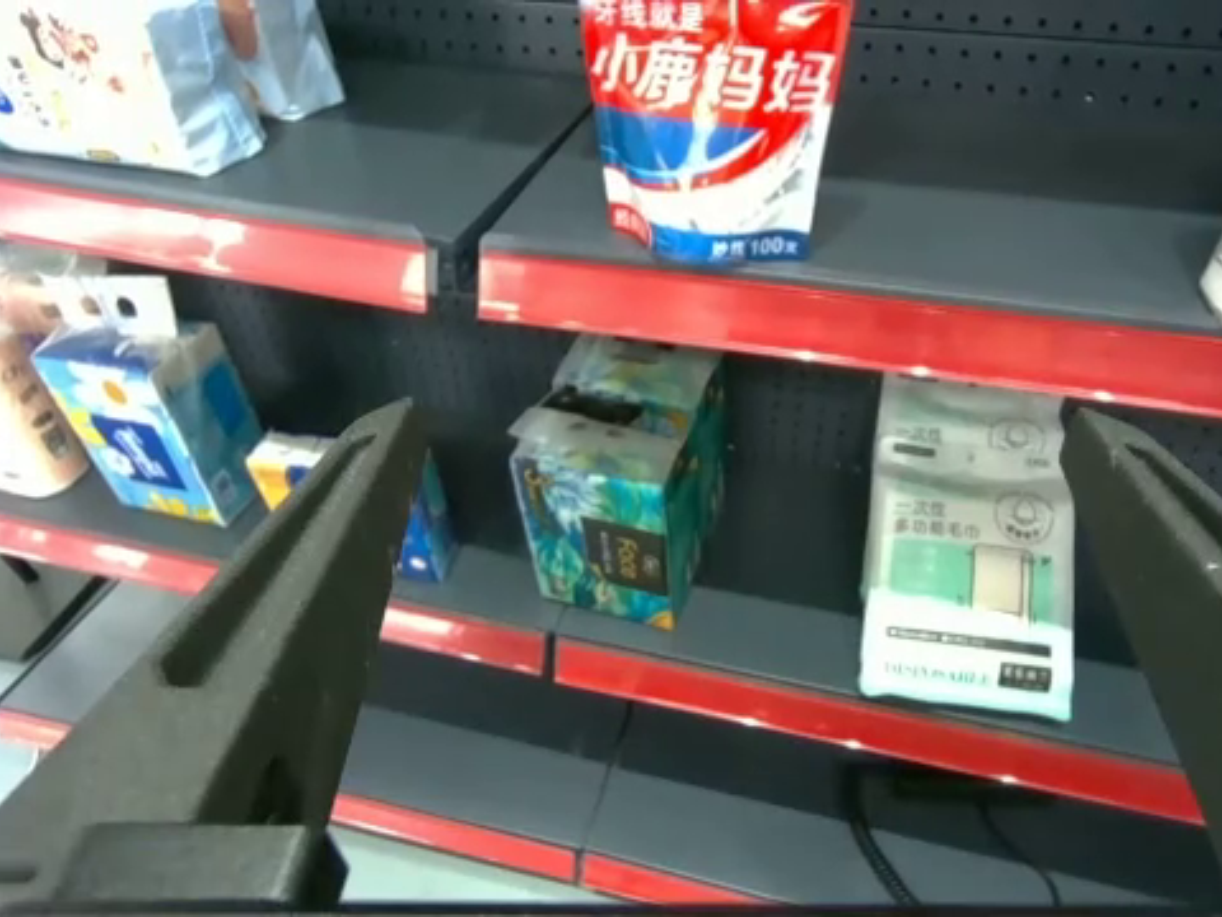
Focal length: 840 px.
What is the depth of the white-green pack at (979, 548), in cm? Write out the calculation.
Real span ≈ 16.7 cm
Edge pixels: (868, 542), (1071, 554)
Span in pixels = √((1071 − 868)² + (554 − 542)²) = 203 px
Depth = focal length × real span / span in pixels = 840 × 16.7 / 203 = 69.1 cm
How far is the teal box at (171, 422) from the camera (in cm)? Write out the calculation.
Real span ≈ 19.1 cm
Edge pixels: (114, 329), (231, 520)
Span in pixels = √((231 − 114)² + (520 − 329)²) = 224 px
Depth = focal length × real span / span in pixels = 840 × 19.1 / 224 = 71.6 cm
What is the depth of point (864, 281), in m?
0.451
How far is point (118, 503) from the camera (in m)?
0.803
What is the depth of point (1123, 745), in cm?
66.9
